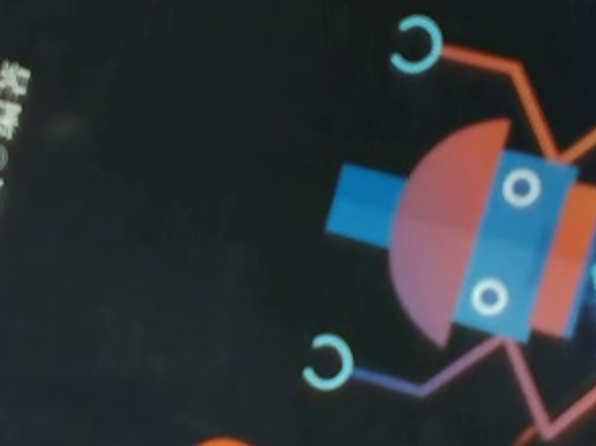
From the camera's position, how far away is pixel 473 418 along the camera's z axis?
0.138 m

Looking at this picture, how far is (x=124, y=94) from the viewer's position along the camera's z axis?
6.27 inches

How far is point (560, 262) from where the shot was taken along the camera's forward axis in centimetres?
13.6

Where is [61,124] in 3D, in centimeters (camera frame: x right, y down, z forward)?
(-3.1, -1.3, 16.3)

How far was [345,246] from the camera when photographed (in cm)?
14.5

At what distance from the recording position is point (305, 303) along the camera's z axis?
0.481ft

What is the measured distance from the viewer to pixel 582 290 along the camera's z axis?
0.441 ft

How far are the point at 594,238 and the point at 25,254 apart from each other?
0.074 metres

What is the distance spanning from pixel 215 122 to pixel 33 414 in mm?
46

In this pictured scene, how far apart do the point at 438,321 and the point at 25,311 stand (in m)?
0.057

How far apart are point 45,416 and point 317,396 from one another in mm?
38

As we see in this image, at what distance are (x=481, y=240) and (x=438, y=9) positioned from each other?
1.07 inches

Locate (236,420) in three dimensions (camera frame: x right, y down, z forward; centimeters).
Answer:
(-0.7, 2.4, 14.8)

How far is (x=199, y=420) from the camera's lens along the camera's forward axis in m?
0.150

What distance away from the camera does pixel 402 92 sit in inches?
5.69

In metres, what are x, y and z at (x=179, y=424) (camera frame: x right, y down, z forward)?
(-0.015, 0.025, 0.151)

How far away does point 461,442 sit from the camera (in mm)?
138
